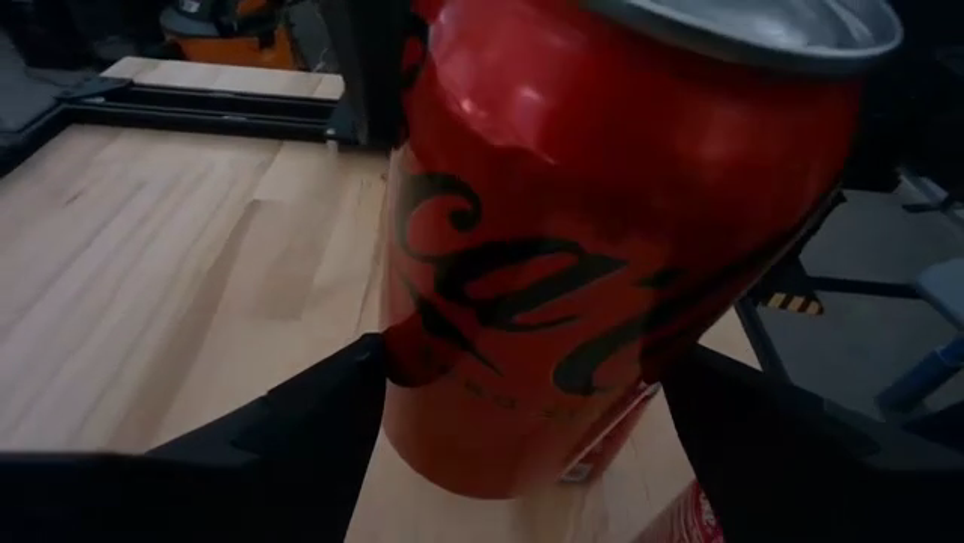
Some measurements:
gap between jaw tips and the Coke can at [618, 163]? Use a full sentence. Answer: The Coke can at [618, 163] lies roughly 6.3 cm from the fingertips.
